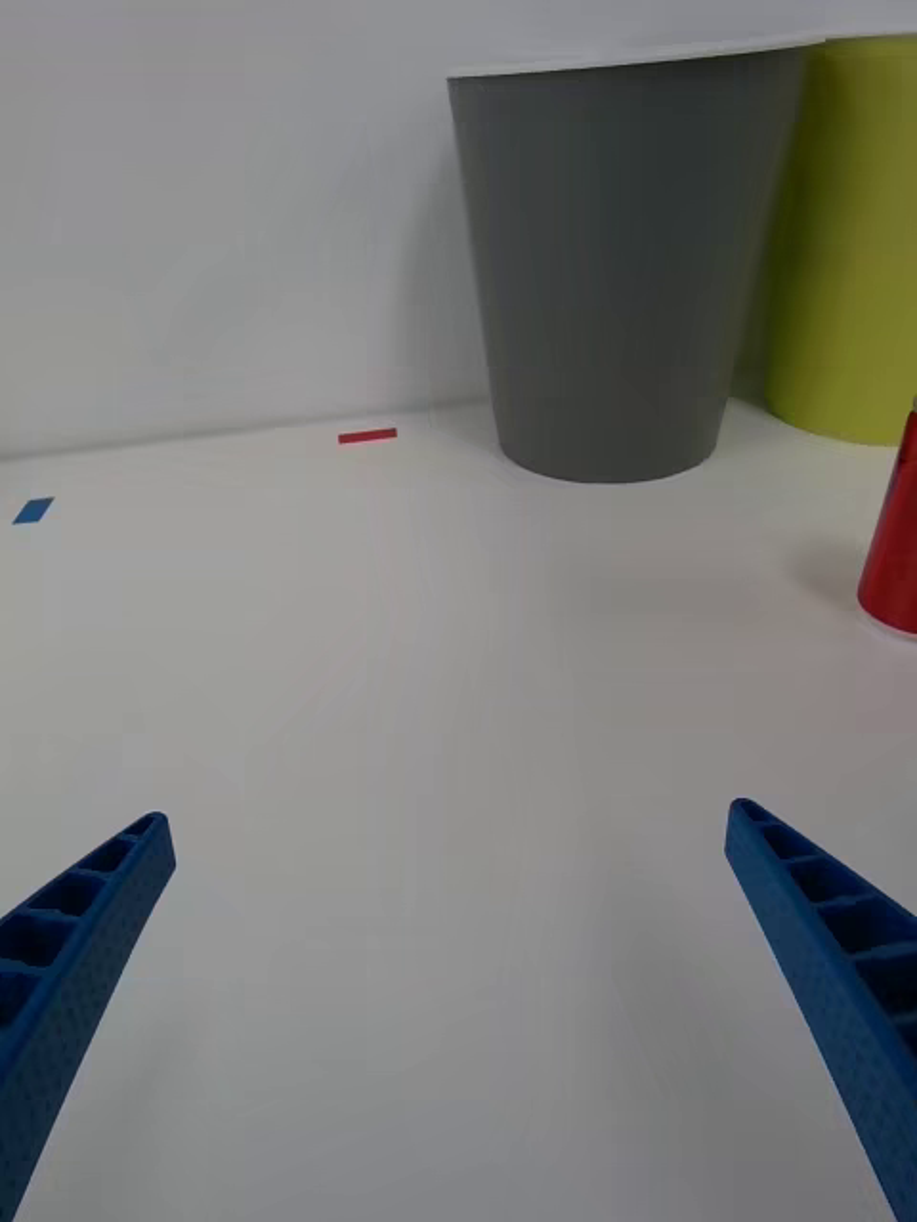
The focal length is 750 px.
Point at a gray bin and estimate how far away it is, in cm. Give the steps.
Pixel: (621, 268)
Endpoints: (625, 64), (661, 477)
Span in pixels = √((661 − 625)² + (477 − 64)²) = 415 px
Actual span ≈ 22.8 cm
Distance = focal length × actual span ÷ span in pixels = 750 × 22.8 ÷ 415 = 41.2 cm
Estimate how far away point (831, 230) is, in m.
0.46
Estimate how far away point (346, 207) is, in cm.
52.6
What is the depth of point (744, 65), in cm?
34.3
